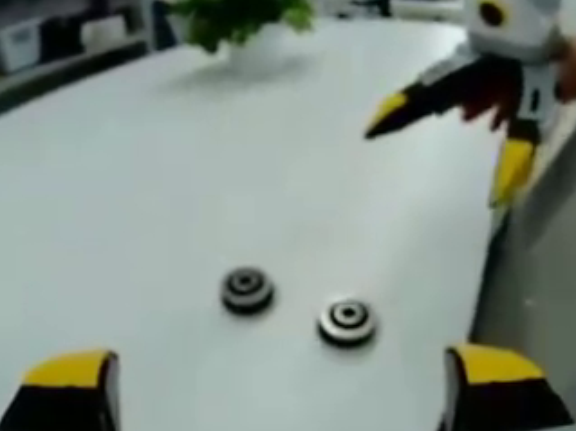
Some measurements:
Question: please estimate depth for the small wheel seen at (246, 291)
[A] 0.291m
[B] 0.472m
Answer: [A] 0.291m

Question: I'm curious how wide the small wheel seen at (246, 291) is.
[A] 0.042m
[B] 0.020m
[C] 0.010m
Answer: [A] 0.042m

